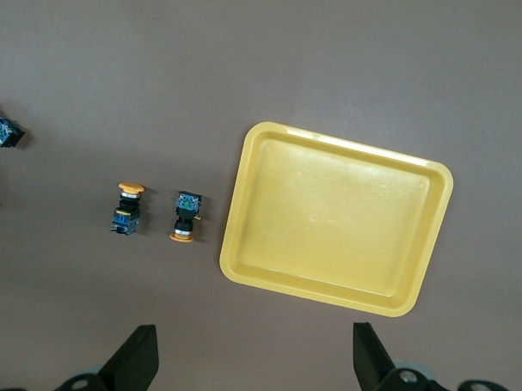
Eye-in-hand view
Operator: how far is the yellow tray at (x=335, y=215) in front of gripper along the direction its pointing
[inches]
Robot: Around 15.5 in to go.
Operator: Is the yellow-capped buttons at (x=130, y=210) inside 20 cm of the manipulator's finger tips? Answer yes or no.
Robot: No.
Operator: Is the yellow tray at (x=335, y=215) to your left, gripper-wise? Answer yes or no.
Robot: No.
